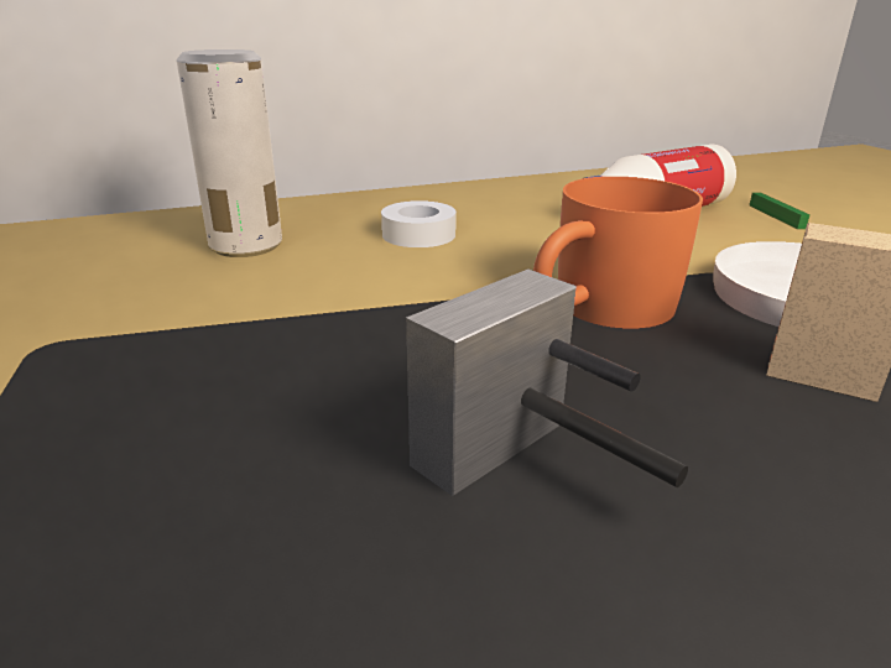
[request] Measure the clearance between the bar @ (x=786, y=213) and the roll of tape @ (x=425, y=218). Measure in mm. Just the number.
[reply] 277
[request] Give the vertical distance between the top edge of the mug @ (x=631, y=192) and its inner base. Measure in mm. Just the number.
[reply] 65
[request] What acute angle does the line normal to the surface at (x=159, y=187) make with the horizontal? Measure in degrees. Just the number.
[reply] 0
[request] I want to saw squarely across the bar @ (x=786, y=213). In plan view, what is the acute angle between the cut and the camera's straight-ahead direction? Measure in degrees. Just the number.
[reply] 80
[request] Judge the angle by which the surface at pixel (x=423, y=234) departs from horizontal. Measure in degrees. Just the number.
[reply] 90
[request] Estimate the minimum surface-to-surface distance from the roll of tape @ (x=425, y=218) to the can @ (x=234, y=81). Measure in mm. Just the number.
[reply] 76
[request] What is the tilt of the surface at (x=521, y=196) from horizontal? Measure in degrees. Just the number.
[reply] 0
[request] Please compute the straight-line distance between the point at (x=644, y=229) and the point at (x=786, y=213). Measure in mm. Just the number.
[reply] 274
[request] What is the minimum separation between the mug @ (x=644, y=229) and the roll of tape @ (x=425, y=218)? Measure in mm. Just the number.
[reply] 112
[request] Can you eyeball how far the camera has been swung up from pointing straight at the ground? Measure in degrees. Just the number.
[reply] 62
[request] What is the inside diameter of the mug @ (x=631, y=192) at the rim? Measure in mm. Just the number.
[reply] 74
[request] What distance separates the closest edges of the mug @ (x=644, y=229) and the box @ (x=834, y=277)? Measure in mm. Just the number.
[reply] 55
